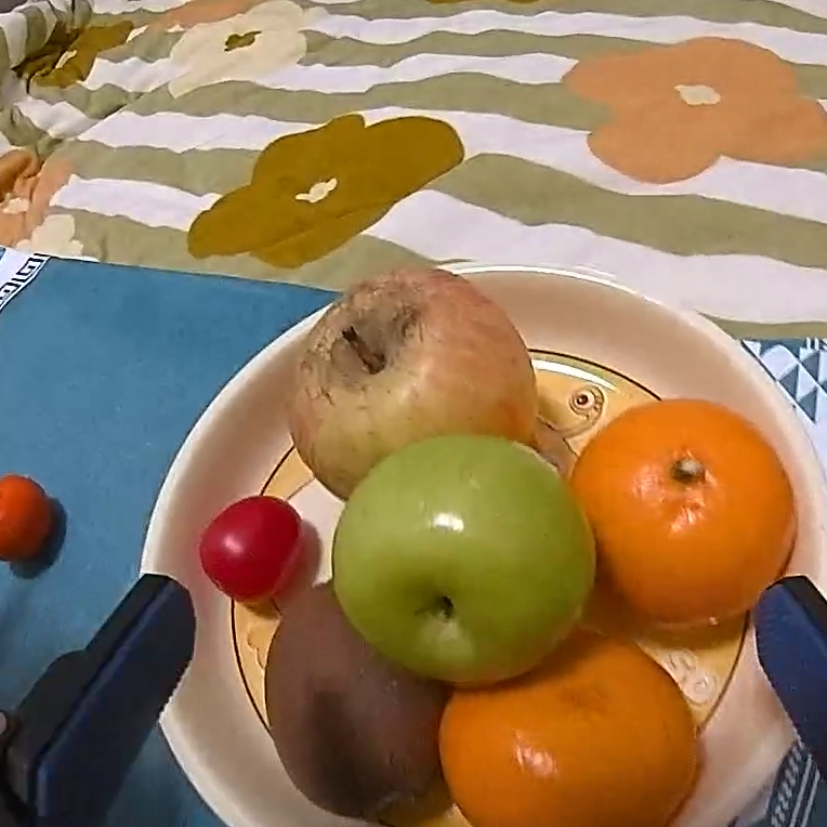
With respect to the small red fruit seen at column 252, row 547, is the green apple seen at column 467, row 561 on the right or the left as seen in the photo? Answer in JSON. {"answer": "right"}
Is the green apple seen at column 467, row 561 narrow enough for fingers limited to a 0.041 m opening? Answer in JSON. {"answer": false}
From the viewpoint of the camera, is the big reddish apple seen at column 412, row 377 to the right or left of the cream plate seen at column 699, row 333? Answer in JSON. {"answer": "left"}
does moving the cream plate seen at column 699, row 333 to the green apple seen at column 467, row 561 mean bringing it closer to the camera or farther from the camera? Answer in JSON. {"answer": "closer"}
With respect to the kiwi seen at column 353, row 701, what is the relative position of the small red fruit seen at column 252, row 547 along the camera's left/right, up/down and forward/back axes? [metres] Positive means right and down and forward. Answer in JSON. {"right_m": -0.037, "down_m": -0.027, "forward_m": 0.043}
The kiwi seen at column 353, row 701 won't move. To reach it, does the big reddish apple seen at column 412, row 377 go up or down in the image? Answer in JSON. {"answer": "down"}
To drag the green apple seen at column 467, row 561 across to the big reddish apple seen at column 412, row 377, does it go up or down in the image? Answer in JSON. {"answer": "up"}
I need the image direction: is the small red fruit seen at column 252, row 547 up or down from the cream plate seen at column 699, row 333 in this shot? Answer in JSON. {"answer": "down"}
